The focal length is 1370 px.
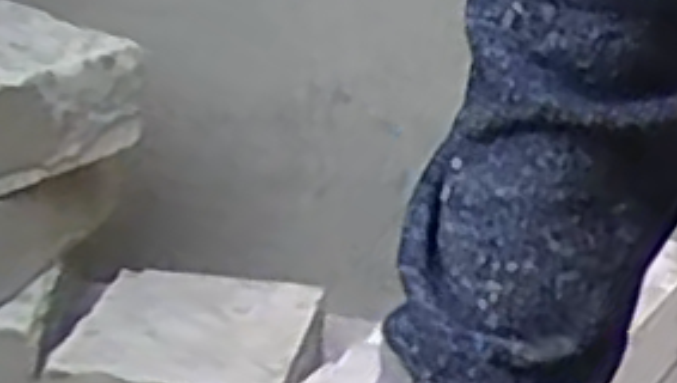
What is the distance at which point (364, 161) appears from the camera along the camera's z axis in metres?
1.385

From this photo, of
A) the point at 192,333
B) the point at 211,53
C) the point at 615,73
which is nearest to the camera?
the point at 615,73

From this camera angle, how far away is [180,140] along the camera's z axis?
1.303m

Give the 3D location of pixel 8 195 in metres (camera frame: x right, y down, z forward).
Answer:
(-0.268, 0.003, 1.139)

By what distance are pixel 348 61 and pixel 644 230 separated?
0.988 meters

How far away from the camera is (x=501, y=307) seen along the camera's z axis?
1.230 ft

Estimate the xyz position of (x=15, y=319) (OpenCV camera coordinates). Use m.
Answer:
(-0.271, 0.108, 1.169)

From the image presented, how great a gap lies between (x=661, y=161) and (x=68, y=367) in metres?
0.809

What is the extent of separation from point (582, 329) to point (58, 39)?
90.8 cm

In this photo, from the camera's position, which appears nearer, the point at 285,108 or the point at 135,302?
the point at 135,302

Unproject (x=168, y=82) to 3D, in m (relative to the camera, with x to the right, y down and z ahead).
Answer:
(-0.155, -0.100, 1.281)

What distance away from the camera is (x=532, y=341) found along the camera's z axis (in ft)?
1.228

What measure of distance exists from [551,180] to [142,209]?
3.100 feet

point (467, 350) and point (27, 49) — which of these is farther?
point (27, 49)

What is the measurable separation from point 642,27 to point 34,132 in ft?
2.799

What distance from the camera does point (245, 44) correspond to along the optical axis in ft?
4.334

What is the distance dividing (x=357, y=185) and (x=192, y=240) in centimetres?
17.8

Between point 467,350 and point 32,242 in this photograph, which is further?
point 32,242

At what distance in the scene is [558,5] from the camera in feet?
1.179

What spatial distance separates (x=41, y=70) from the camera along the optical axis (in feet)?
3.787

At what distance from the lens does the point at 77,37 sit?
1.224 metres

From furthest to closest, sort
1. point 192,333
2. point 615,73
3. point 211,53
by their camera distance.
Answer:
1. point 211,53
2. point 192,333
3. point 615,73

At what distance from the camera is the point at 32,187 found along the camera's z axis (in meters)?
1.162
